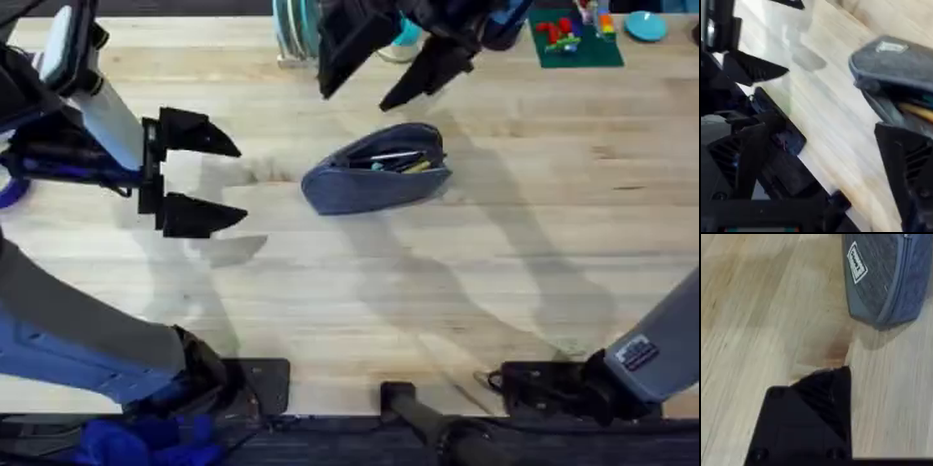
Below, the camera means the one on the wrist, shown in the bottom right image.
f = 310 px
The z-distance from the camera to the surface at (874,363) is 30 cm.
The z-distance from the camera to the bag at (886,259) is 26 cm.
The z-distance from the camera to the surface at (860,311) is 31 cm.
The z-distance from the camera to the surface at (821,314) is 32 cm.
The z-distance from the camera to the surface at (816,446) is 9 cm.
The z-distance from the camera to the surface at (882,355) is 30 cm.
